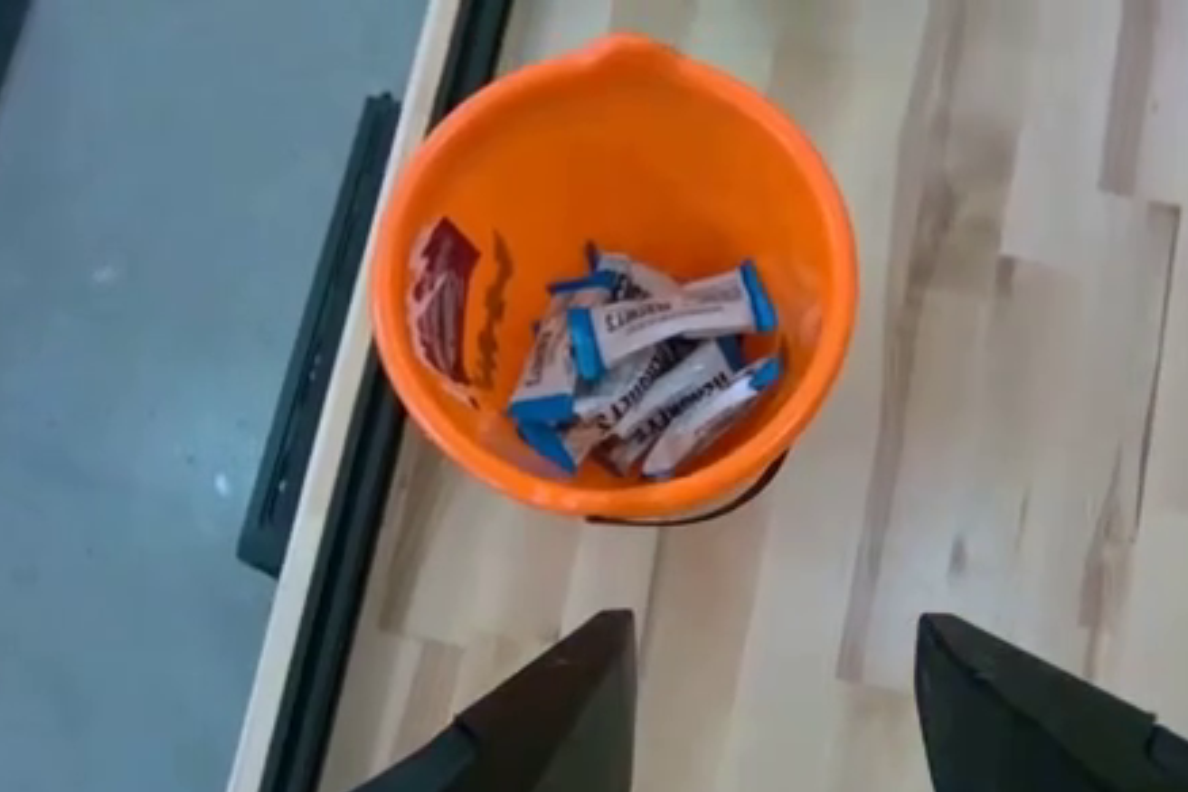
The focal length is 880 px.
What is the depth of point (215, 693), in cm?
124.0
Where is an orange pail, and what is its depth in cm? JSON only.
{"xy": [617, 150], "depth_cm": 35.5}
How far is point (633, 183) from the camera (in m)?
0.374
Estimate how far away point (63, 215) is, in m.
1.333
